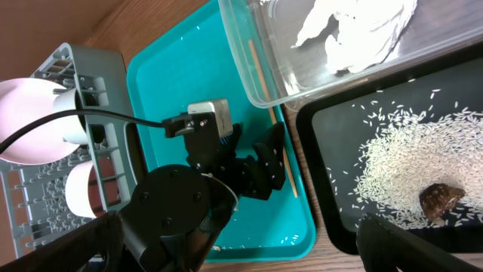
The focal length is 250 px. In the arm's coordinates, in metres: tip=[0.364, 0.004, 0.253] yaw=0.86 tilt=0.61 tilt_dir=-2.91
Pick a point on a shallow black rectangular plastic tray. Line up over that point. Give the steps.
Shallow black rectangular plastic tray: pixel (450, 72)
Going straight down, the gripper lands at: (337, 147)
Offset right in the picture ~ 0.109 m
Offset up in the picture ~ 0.088 m
Picture right, in the arm's axes = (cos(yaw), sin(yaw)) = (cos(0.86), sin(0.86)) = (0.652, 0.758)
Picture up, in the arm's axes = (-sin(yaw), cos(yaw)) = (-0.758, 0.652)
Move = offset right * picture right + offset up * picture up = 0.109 * (0.652, 0.758) + 0.088 * (-0.758, 0.652) = (0.004, 0.140) m
Goal = tip + move = (0.364, 0.004) + (0.004, 0.140) = (0.368, 0.144) m
Length of the move = sqrt(0.004**2 + 0.140**2) = 0.140 m
Lined up already (within 0.02 m)? 0.140 >= 0.02, so no
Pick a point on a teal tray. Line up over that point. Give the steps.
Teal tray: pixel (182, 72)
Going straight down, the gripper lands at: (337, 147)
Offset right in the picture ~ -0.269 m
Offset up in the picture ~ 0.118 m
Picture right, in the arm's axes = (cos(yaw), sin(yaw)) = (cos(0.86), sin(0.86)) = (0.652, 0.758)
Picture up, in the arm's axes = (-sin(yaw), cos(yaw)) = (-0.758, 0.652)
Move = offset right * picture right + offset up * picture up = -0.269 * (0.652, 0.758) + 0.118 * (-0.758, 0.652) = (-0.265, -0.127) m
Goal = tip + move = (0.364, 0.004) + (-0.265, -0.127) = (0.099, -0.123) m
Length of the move = sqrt((-0.265)**2 + (-0.127)**2) = 0.294 m
Lined up already (within 0.02 m)? 0.294 >= 0.02, so no
